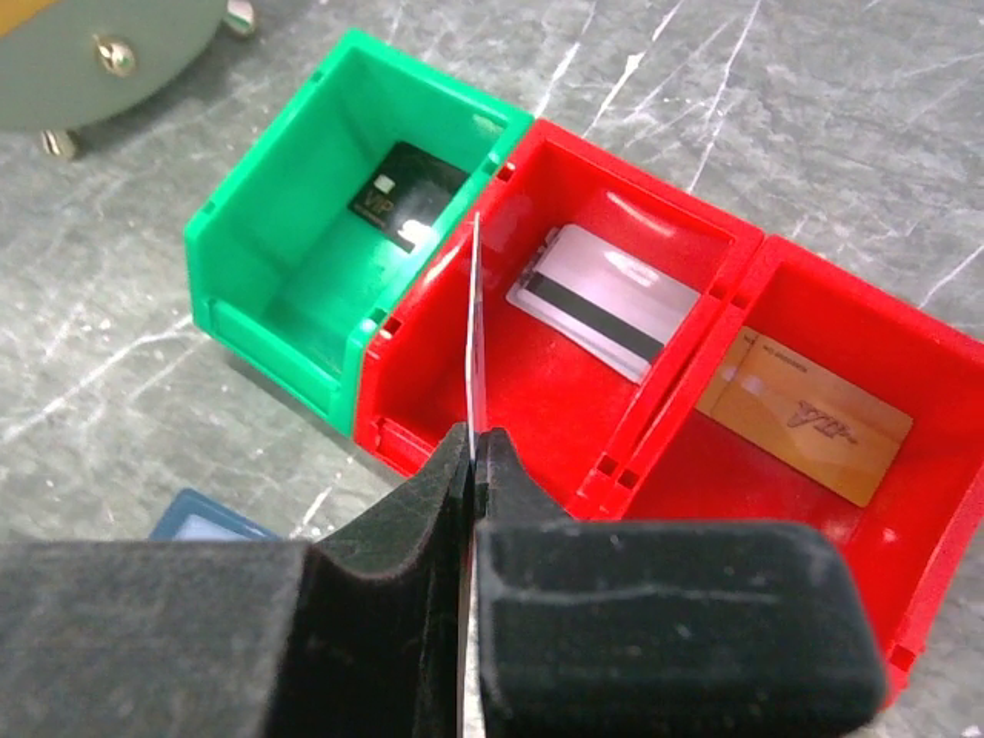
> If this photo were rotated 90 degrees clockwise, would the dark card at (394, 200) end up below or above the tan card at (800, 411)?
above
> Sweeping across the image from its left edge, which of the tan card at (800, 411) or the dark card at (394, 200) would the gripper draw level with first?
the dark card
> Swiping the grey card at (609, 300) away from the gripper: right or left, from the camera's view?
right
